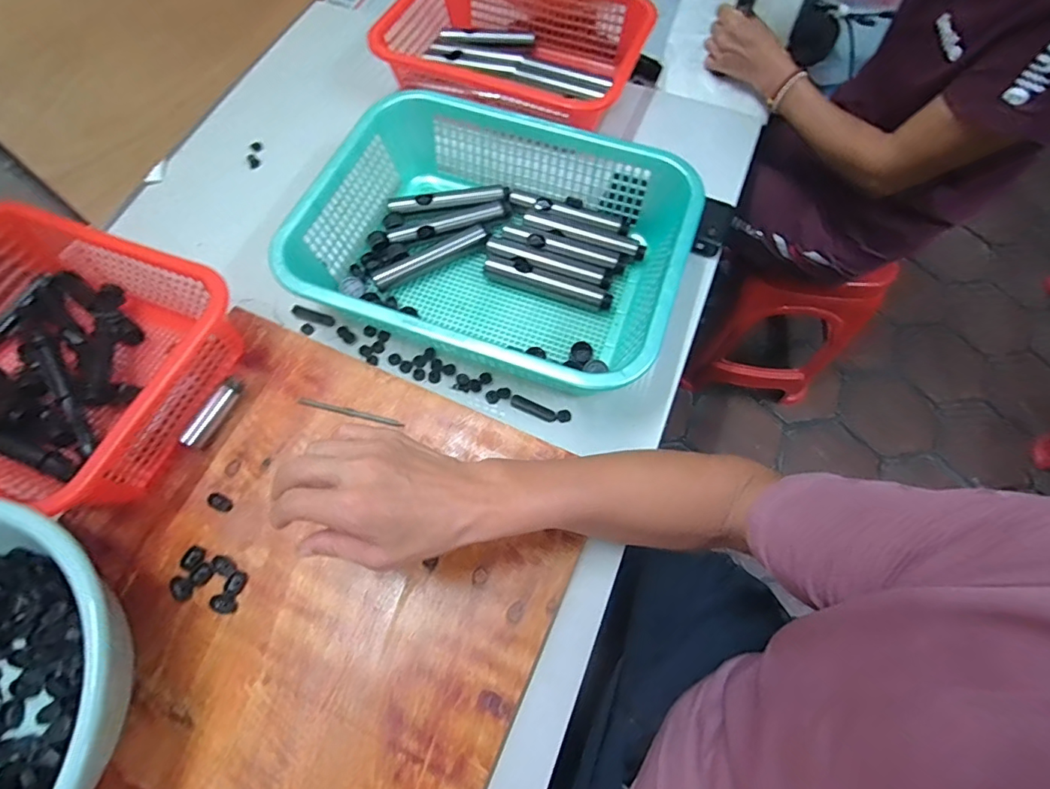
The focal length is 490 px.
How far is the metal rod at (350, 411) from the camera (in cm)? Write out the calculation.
Edges: (298, 400), (404, 426)
Real span ≈ 11.2 cm
Span in the image = √((404 − 298)² + (426 − 400)²) = 109 px
Depth = focal length × real span / span in the image = 490 × 11.2 / 109 = 50.3 cm
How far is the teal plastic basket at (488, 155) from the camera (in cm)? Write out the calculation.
Edges: (300, 198), (672, 308)
Real span ≈ 43.4 cm
Span in the image = √((672 − 300)² + (308 − 198)²) = 388 px
Depth = focal length × real span / span in the image = 490 × 43.4 / 388 = 54.8 cm
